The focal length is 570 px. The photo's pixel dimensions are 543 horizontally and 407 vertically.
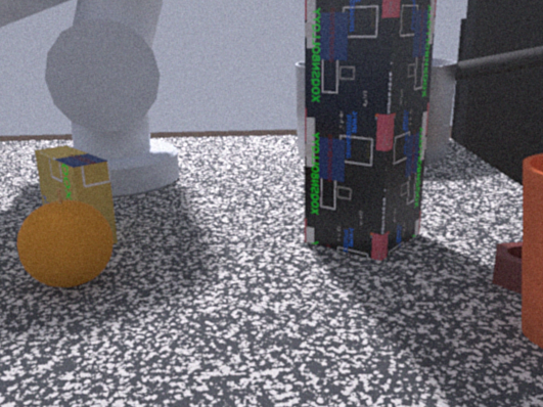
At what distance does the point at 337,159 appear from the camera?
41.9 cm

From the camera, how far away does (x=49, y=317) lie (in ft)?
1.138

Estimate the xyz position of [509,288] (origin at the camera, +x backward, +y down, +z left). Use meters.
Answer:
(-0.373, 0.056, -0.155)

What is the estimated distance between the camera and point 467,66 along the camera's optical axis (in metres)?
0.692

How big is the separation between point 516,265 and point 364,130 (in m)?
0.133

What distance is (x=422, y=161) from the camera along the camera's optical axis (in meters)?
0.450

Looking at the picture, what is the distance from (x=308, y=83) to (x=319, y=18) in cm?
4.5

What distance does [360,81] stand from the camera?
1.288ft

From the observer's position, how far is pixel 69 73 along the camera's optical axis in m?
0.546

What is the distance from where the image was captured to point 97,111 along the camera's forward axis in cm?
56.3

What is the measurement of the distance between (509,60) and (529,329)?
1.489ft

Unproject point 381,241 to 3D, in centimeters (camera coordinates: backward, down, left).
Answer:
(-41.5, 2.8, -8.0)

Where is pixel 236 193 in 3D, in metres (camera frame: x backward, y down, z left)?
(-0.591, -0.010, 0.036)

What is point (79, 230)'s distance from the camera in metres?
0.363

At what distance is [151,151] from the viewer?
2.064ft

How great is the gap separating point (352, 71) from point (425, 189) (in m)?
0.236
